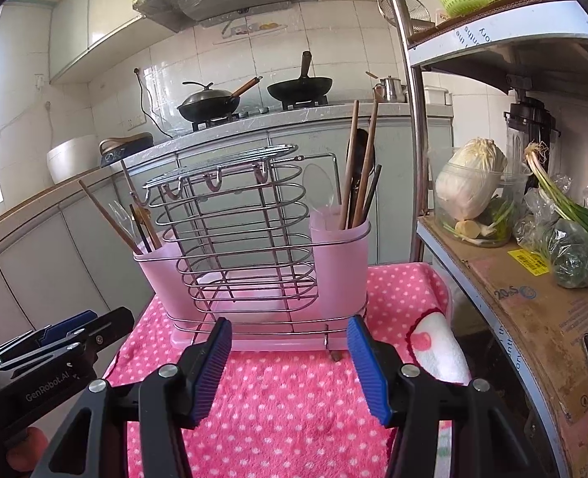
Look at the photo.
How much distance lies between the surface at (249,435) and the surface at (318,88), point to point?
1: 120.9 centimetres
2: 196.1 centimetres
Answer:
1
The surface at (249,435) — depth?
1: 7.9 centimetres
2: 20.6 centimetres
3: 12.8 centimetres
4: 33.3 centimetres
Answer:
2
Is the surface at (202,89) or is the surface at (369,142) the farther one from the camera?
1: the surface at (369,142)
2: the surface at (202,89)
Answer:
2
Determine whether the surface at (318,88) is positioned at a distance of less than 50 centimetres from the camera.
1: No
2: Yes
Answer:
1
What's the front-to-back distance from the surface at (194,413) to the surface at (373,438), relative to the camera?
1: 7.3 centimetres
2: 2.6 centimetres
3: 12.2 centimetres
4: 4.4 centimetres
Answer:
3
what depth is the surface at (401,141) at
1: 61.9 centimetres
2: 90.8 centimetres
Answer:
2
